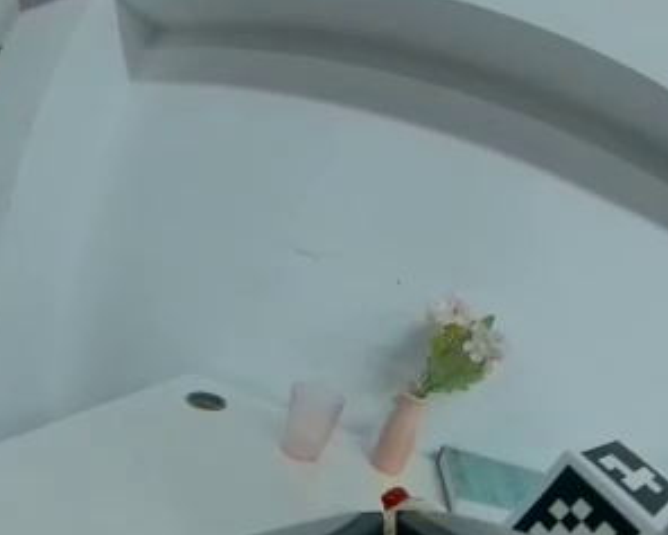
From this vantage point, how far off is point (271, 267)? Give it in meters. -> About 0.639 m
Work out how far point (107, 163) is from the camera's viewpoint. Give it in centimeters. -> About 76.1 cm
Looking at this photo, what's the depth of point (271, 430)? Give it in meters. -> About 0.494 m
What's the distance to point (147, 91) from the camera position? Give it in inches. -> About 29.8 in
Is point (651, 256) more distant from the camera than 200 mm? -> Yes
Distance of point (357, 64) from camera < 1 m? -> Yes
